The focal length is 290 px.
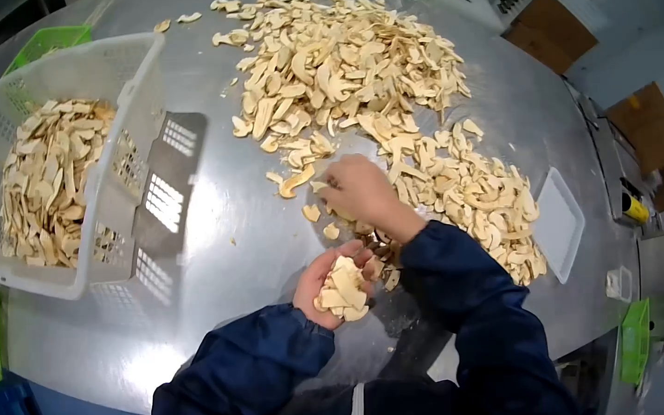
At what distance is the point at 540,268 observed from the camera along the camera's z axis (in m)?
0.526

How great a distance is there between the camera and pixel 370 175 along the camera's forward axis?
376 mm

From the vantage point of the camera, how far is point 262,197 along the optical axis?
42.5 centimetres

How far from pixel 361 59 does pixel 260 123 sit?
22.9 centimetres

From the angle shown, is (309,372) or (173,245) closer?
(309,372)

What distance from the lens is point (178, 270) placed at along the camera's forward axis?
36.7 centimetres

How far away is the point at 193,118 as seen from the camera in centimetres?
44.0

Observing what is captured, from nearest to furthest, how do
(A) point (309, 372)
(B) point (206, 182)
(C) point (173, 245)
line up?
(A) point (309, 372), (C) point (173, 245), (B) point (206, 182)

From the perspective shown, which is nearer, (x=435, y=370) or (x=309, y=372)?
(x=309, y=372)

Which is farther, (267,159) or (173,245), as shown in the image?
(267,159)

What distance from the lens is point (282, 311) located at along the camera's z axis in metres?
0.328

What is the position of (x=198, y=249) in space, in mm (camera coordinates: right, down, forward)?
(-195, 56, 383)

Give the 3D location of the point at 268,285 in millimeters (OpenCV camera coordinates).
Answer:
(-91, 110, 391)

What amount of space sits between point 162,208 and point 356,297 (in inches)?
12.56

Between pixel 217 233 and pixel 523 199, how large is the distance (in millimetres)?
597

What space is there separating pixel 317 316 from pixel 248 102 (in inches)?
14.08

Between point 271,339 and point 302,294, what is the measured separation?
0.072 meters

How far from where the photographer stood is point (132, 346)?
32.1cm

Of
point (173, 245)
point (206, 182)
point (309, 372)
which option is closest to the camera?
point (309, 372)

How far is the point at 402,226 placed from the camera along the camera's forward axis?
0.349m

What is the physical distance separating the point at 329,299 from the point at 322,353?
7.0cm

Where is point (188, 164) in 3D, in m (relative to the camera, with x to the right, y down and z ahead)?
(-0.230, -0.076, 0.417)

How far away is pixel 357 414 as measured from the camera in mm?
216
